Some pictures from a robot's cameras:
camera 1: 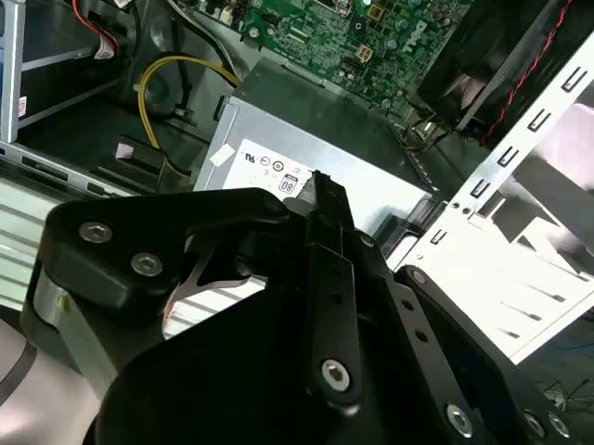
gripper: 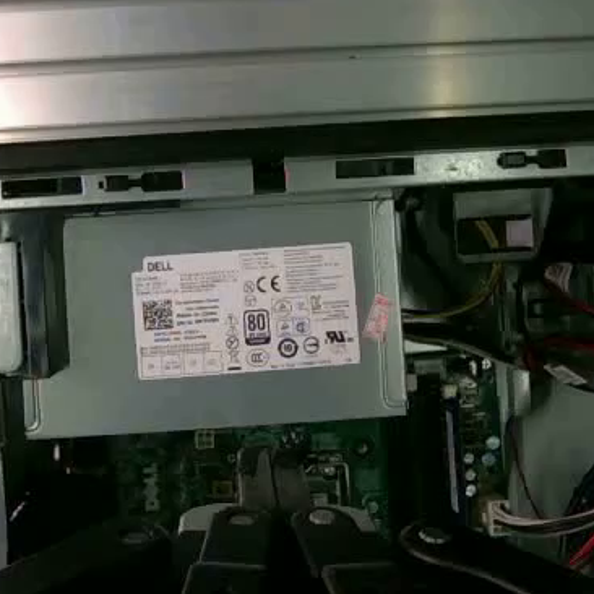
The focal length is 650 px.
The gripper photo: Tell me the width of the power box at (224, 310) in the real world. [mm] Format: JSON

{"result_mm": 76}

